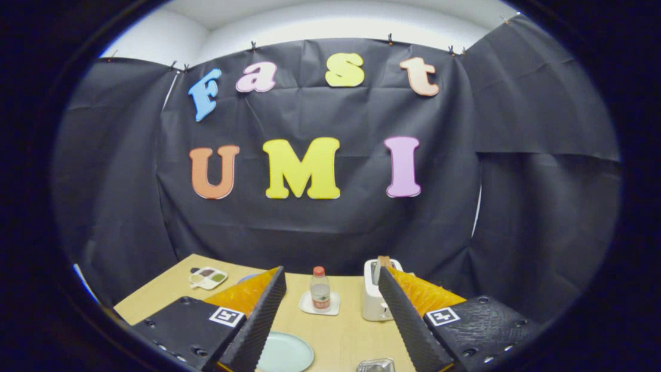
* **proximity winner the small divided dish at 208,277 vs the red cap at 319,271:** red cap
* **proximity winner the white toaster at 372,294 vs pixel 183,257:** white toaster at 372,294
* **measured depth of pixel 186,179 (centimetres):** 86.7
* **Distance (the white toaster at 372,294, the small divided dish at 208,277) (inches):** 27.0
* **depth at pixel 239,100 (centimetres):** 84.1
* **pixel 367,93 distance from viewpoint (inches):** 32.3
